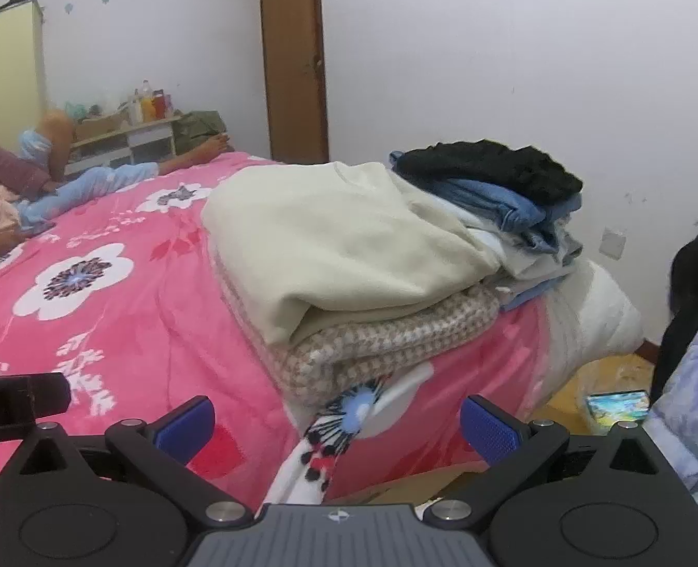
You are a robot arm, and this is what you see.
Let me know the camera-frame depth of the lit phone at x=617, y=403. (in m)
0.808m from the camera.
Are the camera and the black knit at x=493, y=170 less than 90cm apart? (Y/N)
Y
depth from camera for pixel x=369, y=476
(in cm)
Depth: 32.6cm.
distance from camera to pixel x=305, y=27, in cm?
Looks like 182.4cm.
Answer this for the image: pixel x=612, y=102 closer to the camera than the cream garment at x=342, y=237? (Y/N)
N
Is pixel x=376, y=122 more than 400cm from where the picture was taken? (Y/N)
N
